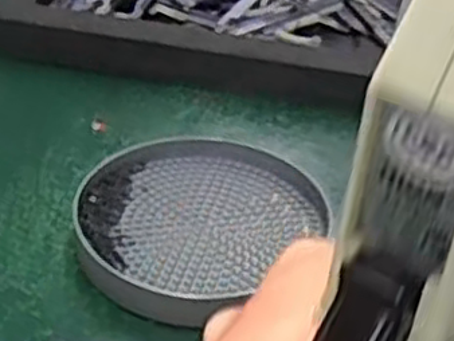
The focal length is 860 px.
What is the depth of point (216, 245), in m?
0.392
